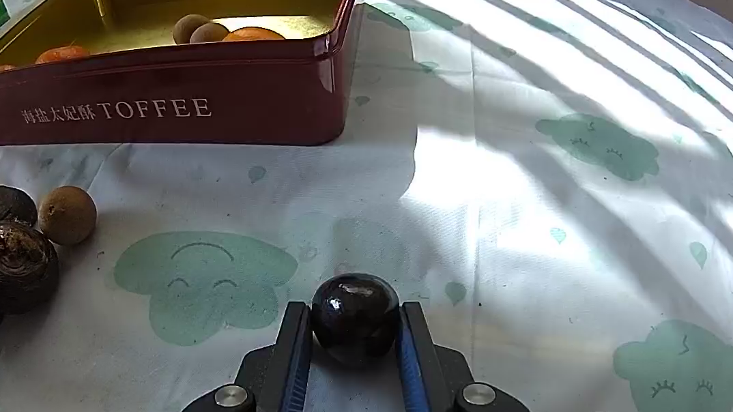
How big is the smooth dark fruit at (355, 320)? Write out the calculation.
Actual size ≈ 2.6 cm
Edge pixels: (355, 273), (355, 366)
Apparent size = 366 - 273 = 93 px
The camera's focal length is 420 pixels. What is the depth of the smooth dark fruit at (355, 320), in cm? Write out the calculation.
Distance = focal length · actual size / apparent size = 420 · 2.6 / 93 = 11.7 cm
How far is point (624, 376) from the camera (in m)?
0.11
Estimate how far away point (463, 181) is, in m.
0.17
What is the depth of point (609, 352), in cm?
11.8
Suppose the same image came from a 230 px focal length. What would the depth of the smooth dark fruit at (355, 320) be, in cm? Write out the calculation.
Distance = focal length · actual size / apparent size = 230 · 2.6 / 93 = 6.4 cm
